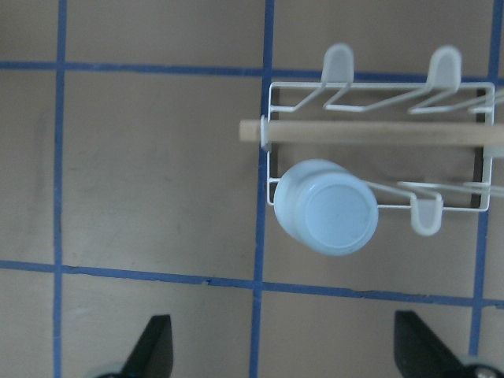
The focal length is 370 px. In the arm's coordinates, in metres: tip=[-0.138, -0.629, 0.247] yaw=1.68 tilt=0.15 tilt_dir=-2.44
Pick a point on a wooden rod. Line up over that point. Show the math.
Wooden rod: at (284, 131)
Spot straight below the gripper: (284, 243)
Gap right in the image ≈ 0.004 m
Gap up in the image ≈ 0.093 m
Image right, in the arm's axes = (cos(yaw), sin(yaw)) = (cos(1.68), sin(1.68)) = (-0.109, 0.994)
Image up, in the arm's axes = (-sin(yaw), cos(yaw)) = (-0.994, -0.109)
Move = gap right × image right + gap up × image up = 0.004 × (-0.109, 0.994) + 0.093 × (-0.994, -0.109) = (-0.093, -0.006) m
Target = tip + move = (-0.138, -0.629) + (-0.093, -0.006) = (-0.231, -0.635) m
Distance to move = √((-0.093)² + (-0.006)²) = 0.093 m
Lined up already (within 0.02 m)? 0.093 ≥ 0.02, so no
